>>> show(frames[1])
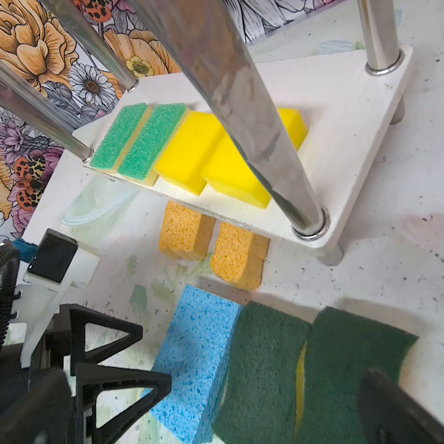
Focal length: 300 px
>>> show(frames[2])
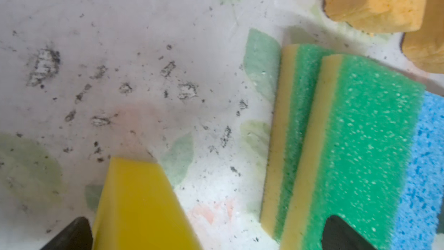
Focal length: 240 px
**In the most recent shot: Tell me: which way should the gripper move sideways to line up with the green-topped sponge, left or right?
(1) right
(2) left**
1

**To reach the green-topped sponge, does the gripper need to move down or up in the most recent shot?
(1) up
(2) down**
1

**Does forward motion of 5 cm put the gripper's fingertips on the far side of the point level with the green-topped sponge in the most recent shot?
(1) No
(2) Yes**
1

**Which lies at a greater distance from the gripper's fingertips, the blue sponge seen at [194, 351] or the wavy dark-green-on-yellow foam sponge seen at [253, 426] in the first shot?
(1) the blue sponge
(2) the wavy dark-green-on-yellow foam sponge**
1

